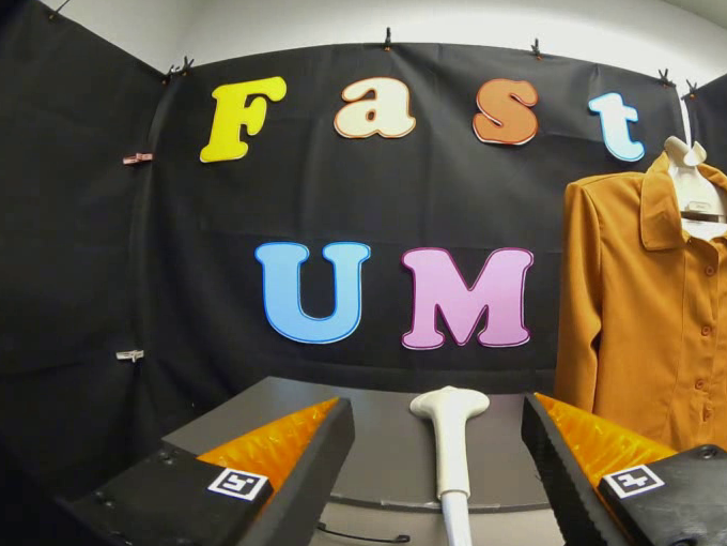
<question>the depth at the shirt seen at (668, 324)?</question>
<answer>32.2 centimeters</answer>
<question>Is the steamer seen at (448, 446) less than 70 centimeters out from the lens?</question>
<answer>yes</answer>
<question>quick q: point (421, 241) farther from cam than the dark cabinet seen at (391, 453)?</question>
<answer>yes</answer>
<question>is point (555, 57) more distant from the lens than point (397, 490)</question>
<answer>yes</answer>
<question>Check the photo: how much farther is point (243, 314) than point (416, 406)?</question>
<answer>47.8 centimeters</answer>
